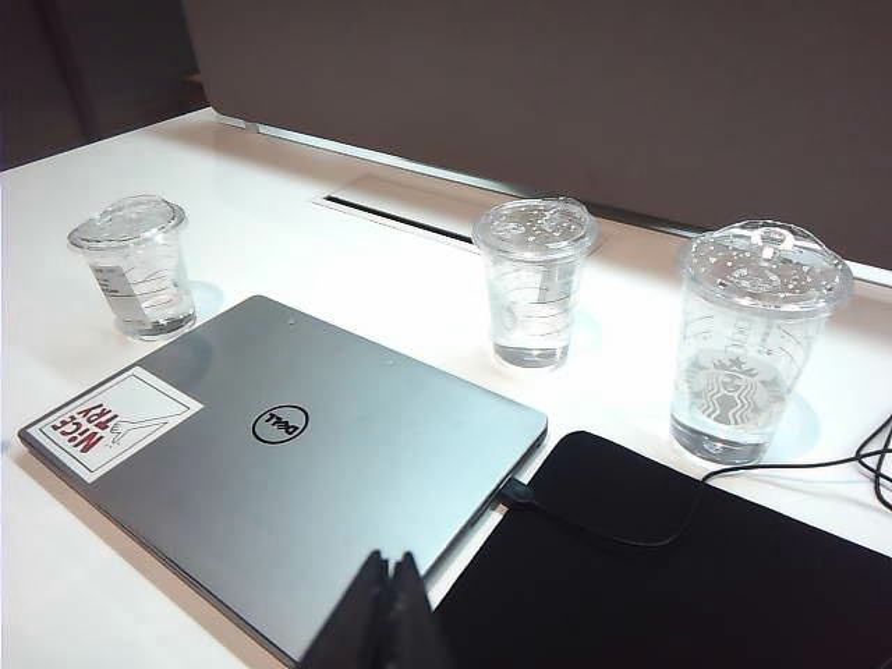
In the direction the gripper is pointing, how far off is the laptop at [293, 462]? Answer in a sentence.
=> The approach depth from the fingertips to the laptop at [293, 462] is about 26 centimetres.
What left-right shift would put the TCP in line with the laptop at [293, 462]? Answer in a sentence.
=> The arm's lateral step to align the jaws with the laptop at [293, 462] is 11 centimetres to the left.
